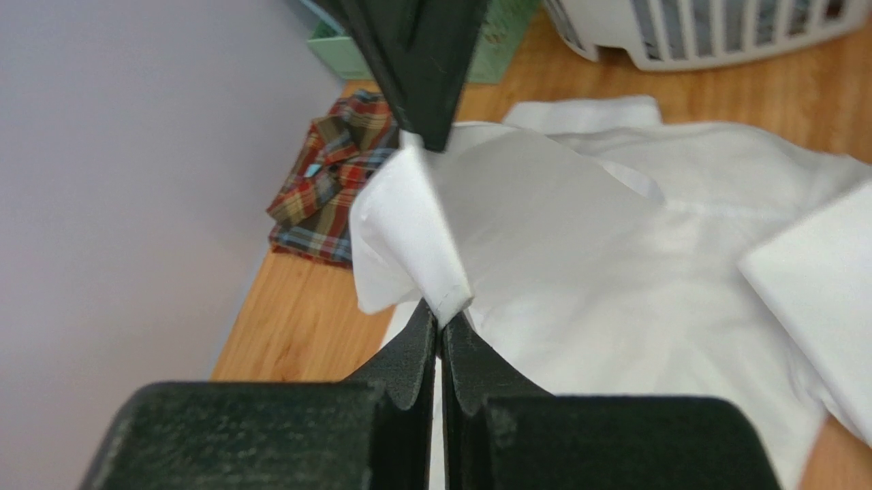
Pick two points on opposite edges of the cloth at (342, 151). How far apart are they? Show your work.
Real size: about 26.2 cm
Edges: (301, 256), (366, 91)
Size in pixels = sqrt((366 - 301)^2 + (256 - 91)^2) = 177 px
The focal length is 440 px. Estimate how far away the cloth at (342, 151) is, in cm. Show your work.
Distance from the camera = focal length * real size / size in pixels = 440 * 26.2 / 177 = 65.1 cm
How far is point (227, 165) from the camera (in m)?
0.629
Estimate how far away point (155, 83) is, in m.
0.549
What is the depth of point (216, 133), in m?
0.612
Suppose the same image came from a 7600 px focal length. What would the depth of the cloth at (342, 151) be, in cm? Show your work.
Distance from the camera = focal length * real size / size in pixels = 7600 * 26.2 / 177 = 1125.0 cm
